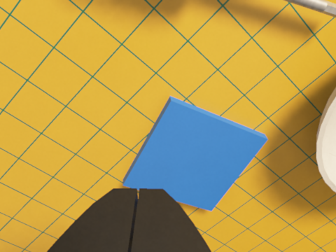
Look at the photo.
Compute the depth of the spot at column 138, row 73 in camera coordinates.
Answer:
7.0in
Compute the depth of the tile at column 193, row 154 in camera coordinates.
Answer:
8.0in
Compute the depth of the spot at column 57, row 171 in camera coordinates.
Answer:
8.1in
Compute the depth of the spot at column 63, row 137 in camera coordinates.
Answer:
7.6in
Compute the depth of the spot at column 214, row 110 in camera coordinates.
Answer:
7.7in
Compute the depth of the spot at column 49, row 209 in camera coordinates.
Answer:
8.8in
